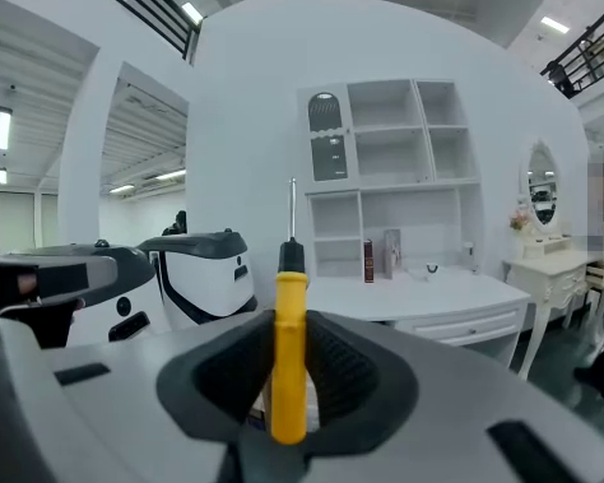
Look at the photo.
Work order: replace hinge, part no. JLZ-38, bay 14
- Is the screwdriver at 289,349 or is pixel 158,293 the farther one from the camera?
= pixel 158,293
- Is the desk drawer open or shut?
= Shut
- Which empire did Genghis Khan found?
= Genghis Khan founded the Mongol Empire.
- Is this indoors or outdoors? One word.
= Indoors
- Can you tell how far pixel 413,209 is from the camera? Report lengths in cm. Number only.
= 114.8
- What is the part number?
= JLZ-38
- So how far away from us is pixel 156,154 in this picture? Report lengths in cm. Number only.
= 292.8
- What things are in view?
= Screwdriver, gripper, white desk with shelves, books, vanity table, mirror, flowers, white-and-black machines
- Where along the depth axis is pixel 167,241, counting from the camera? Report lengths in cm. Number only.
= 86.1
